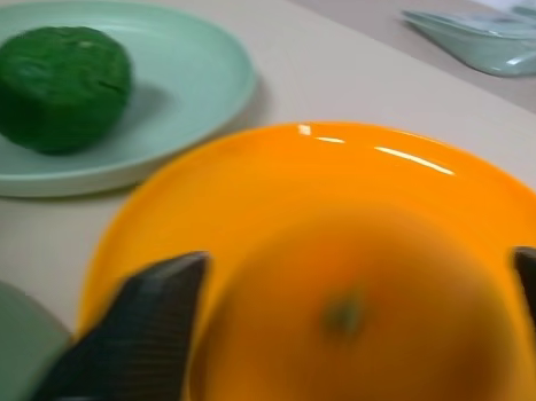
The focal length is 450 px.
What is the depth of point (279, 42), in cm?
33.6
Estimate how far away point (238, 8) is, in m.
0.379
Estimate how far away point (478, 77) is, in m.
0.335
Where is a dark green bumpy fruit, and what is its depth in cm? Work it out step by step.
Pixel: (55, 85)
Endpoints: (55, 28), (55, 152)
Size in pixels = 152 - 28 = 124 px
Actual size ≈ 5.6 cm
Distance = focal length · actual size / size in pixels = 450 · 5.6 / 124 = 20.3 cm
